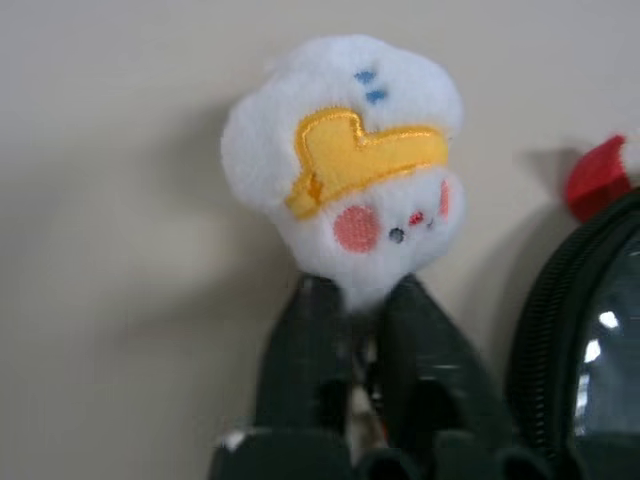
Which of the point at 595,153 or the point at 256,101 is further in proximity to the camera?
the point at 595,153

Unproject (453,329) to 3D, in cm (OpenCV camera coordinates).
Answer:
(2.4, 1.6, 7.0)

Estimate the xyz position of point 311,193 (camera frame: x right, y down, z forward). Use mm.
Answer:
(-2, -10, 79)

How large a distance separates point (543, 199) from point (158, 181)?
0.393 ft

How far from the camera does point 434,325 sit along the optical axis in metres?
0.07

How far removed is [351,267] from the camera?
0.259 ft

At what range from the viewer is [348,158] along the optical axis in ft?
0.26

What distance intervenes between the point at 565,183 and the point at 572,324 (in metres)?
0.06

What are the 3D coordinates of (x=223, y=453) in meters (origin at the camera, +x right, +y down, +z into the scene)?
(-0.013, 0.028, 0.051)

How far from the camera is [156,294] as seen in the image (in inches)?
3.81

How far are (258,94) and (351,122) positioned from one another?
21mm

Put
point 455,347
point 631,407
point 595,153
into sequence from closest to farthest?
point 455,347 → point 631,407 → point 595,153

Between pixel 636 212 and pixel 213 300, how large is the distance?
11.6 centimetres

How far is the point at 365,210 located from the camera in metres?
0.08

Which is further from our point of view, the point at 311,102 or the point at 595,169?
the point at 595,169

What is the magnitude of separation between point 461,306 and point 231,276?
0.06 meters

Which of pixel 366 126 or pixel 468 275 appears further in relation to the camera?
pixel 468 275

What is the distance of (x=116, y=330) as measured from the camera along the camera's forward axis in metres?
0.09

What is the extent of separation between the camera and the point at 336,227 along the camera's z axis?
7.9 cm

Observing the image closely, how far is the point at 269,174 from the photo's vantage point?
0.08 m

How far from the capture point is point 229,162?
0.08 m

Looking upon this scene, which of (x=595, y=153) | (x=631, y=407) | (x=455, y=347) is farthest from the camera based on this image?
(x=595, y=153)
